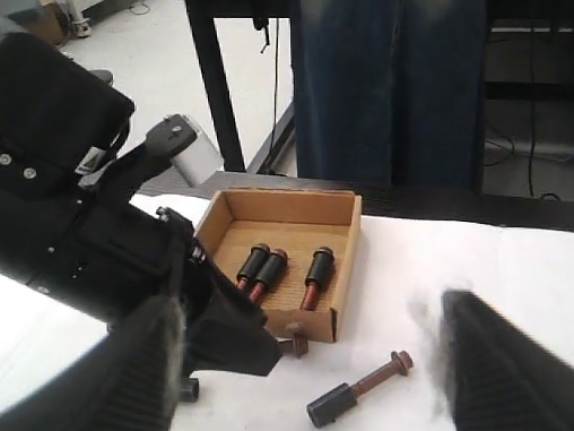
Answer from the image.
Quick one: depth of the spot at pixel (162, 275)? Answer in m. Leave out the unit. 0.30
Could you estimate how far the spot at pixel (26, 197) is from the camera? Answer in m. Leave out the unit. 0.27
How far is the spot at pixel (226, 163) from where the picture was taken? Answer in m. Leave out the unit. 1.69
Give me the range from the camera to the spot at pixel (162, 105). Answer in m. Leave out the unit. 2.45
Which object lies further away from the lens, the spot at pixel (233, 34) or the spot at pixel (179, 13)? spot at pixel (179, 13)
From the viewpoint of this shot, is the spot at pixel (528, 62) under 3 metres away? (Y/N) Y
